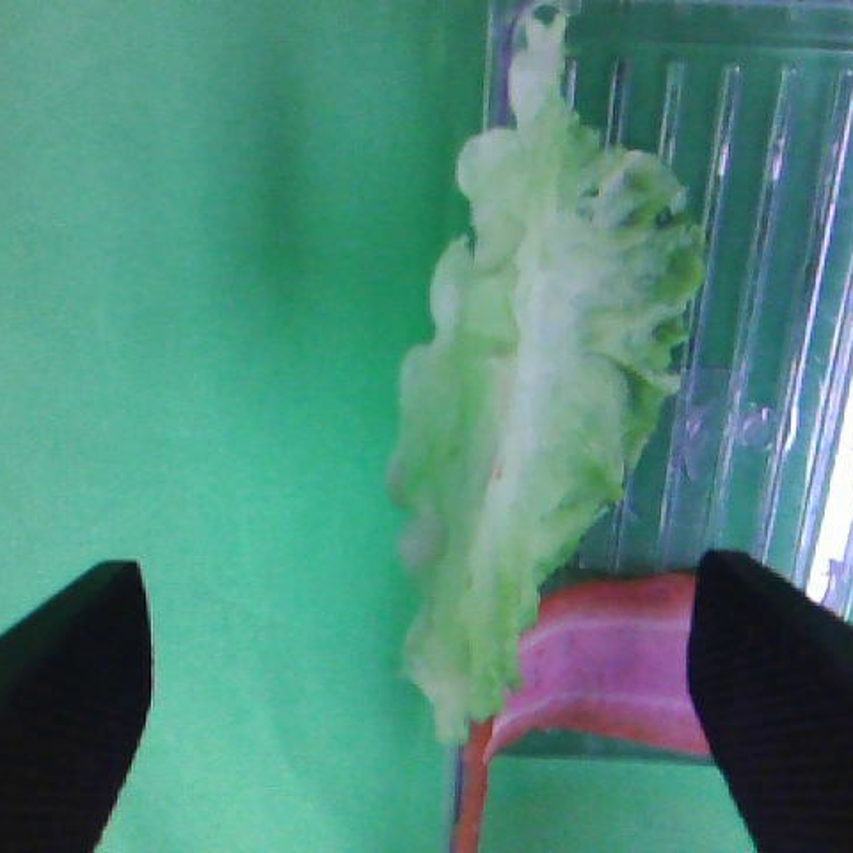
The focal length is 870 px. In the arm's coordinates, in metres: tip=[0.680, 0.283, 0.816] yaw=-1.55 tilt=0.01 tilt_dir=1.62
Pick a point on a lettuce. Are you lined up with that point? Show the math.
Lettuce: at (541, 381)
Where the gripper would land: (416, 394)
Gap right in the image ≈ 0.028 m
Gap up in the image ≈ 0.005 m
Image right, in the arm's axes = (cos(yaw), sin(yaw)) = (cos(-1.55), sin(-1.55)) = (0.021, -1.000)
Image up, in the arm's axes = (-sin(yaw), cos(yaw)) = (1.000, 0.021)
Move = gap right × image right + gap up × image up = 0.028 × (0.021, -1.000) + 0.005 × (1.000, 0.021) = (0.006, -0.028) m
New position = tip + move = (0.680, 0.283) + (0.006, -0.028) = (0.686, 0.255) m
Distance to move = √(0.006² + (-0.028)²) = 0.029 m
Lined up (within 0.02 m)? 0.029 ≥ 0.02, so no
